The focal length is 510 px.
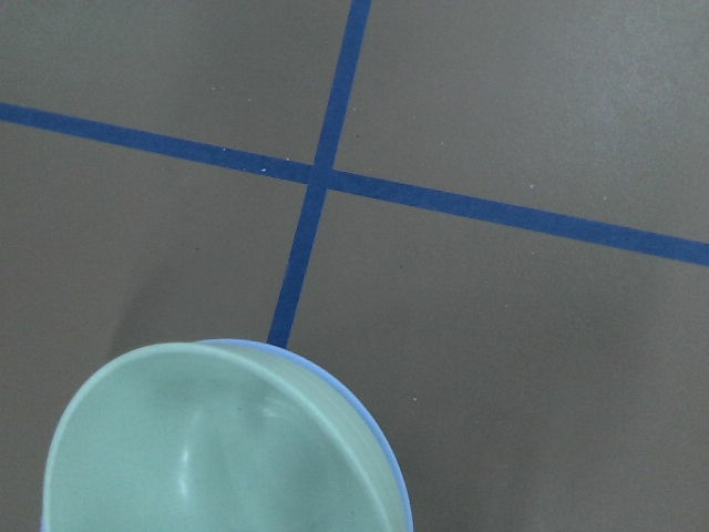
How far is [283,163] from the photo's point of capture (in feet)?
0.83

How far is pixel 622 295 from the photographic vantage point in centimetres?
22.7

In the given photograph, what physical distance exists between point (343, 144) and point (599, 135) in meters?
0.12

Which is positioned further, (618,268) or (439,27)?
(439,27)

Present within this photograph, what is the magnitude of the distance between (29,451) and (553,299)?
26.3cm

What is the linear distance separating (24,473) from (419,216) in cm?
23.1

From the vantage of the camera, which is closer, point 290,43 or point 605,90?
point 605,90

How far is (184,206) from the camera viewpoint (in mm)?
258

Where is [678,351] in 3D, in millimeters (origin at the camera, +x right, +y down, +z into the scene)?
(141, 38, 221)

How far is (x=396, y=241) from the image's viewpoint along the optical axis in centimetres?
24.2

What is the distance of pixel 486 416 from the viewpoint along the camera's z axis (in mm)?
228

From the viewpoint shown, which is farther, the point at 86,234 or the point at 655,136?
the point at 86,234

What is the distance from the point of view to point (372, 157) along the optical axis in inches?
9.79

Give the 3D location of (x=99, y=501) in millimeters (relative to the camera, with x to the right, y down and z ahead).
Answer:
(-100, 92, 199)

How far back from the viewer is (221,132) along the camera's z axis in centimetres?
26.1

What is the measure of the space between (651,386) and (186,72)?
0.27 metres

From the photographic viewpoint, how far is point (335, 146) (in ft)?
0.83

